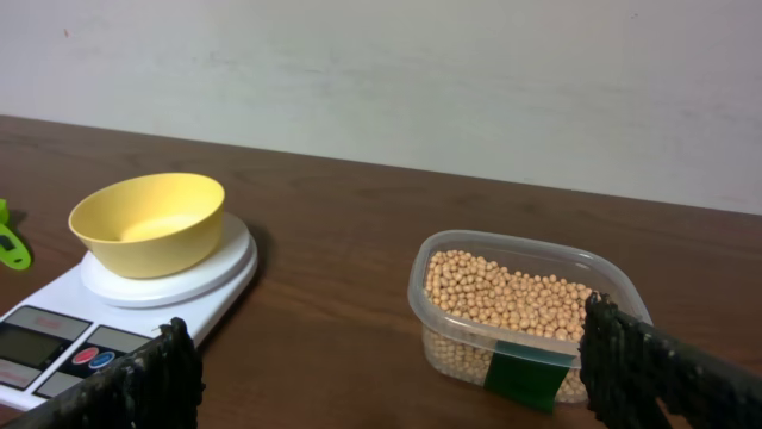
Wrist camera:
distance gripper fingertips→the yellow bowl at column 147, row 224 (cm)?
35.8cm

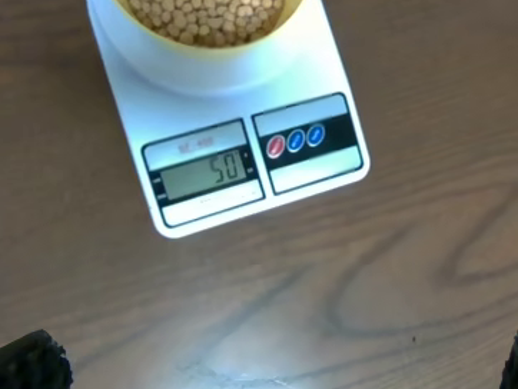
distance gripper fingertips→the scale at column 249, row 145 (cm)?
22.5cm

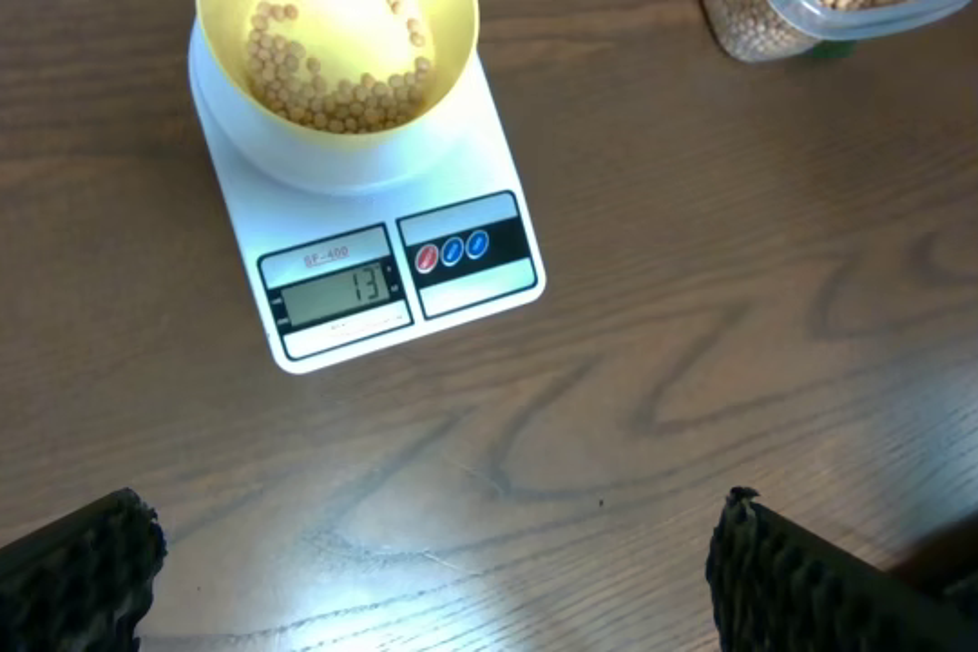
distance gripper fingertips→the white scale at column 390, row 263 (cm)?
22.4cm

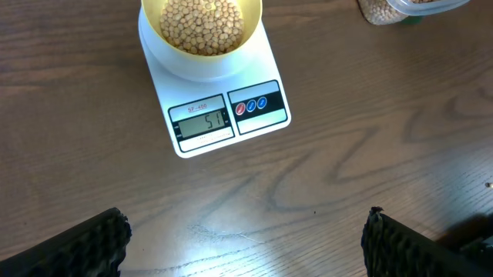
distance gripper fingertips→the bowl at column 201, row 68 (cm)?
20.5cm

